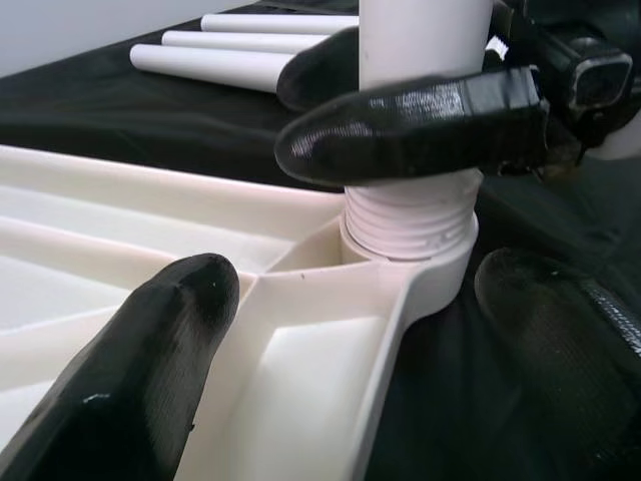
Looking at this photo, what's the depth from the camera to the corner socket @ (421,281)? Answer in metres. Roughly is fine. The corner socket @ (421,281) sits about 0.13 metres away.
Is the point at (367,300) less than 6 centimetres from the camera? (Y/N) N
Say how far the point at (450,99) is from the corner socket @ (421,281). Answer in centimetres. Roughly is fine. ~6 centimetres
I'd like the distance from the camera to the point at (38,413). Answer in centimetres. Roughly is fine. 6 centimetres or so.
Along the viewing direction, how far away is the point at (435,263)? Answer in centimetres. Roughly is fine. Approximately 13 centimetres.
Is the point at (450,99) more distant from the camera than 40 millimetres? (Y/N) Y
